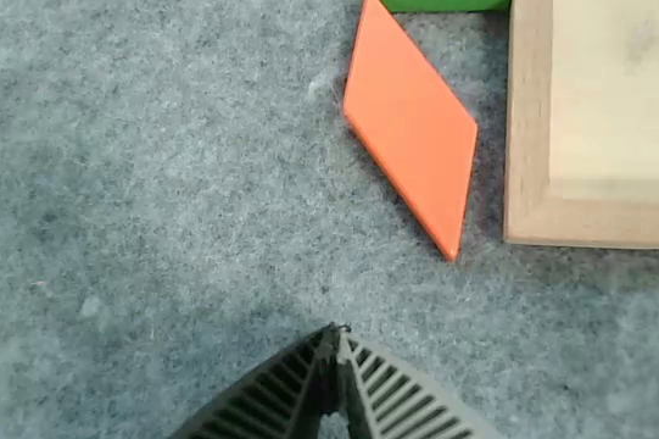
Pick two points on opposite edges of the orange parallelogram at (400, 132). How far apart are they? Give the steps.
True span ≈ 2.5 cm
Endpoints: (372, 154), (453, 94)
Apparent span = √((453 - 372)² + (154 - 94)²) = 101 px
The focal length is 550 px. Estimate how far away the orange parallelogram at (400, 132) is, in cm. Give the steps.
Depth = focal length × true span / apparent span = 550 × 2.5 / 101 = 13.6 cm
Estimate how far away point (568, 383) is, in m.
0.130
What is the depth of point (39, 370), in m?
0.152
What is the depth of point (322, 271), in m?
0.144
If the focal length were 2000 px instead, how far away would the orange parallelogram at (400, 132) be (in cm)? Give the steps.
Depth = focal length × true span / apparent span = 2000 × 2.5 / 101 = 49.5 cm
